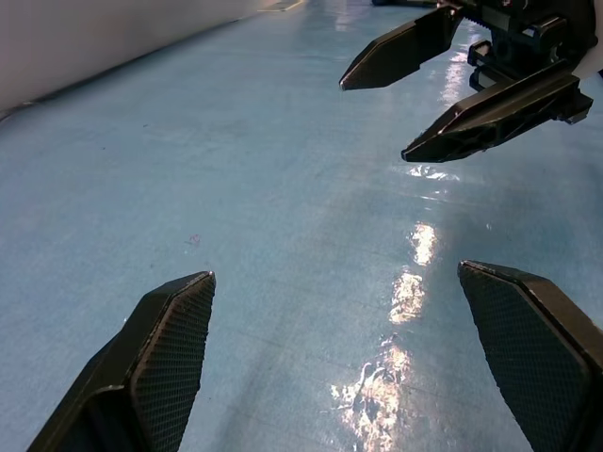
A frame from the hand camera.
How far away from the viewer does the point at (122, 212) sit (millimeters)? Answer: 270 mm
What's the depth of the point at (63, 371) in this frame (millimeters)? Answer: 175 mm
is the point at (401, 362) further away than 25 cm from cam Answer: no
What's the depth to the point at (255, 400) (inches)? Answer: 6.2 in
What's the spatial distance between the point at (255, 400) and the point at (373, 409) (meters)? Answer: 0.049 m
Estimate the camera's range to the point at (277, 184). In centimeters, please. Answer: 28.4 cm
